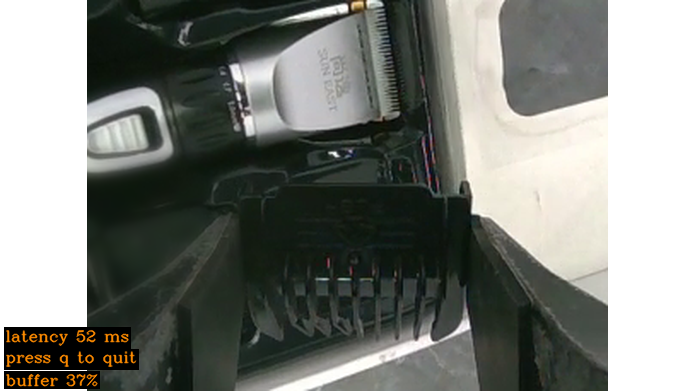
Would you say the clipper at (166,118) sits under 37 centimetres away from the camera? yes
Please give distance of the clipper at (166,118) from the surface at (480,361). around 12.1 centimetres
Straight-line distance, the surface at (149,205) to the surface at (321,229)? around 9.7 centimetres
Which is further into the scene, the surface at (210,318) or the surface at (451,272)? the surface at (451,272)
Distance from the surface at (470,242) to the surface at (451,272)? around 0.7 centimetres
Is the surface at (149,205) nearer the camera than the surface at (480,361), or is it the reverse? the surface at (480,361)
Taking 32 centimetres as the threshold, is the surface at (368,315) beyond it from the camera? no
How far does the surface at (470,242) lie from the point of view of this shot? around 14.4 centimetres
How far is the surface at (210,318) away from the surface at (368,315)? around 4.5 centimetres
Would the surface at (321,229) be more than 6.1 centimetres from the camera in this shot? yes
